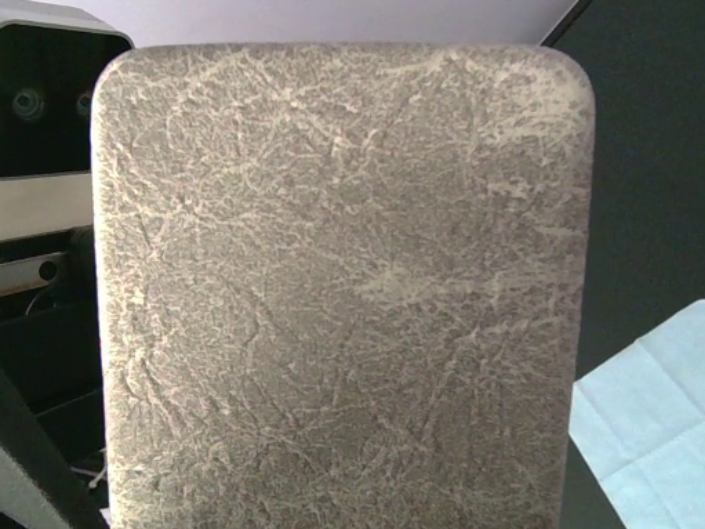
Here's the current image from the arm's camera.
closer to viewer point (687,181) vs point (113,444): Point (113,444)
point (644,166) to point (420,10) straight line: 28.8 cm
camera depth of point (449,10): 66.6 cm
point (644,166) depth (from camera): 52.3 cm
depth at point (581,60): 62.0 cm
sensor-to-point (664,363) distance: 44.3 cm
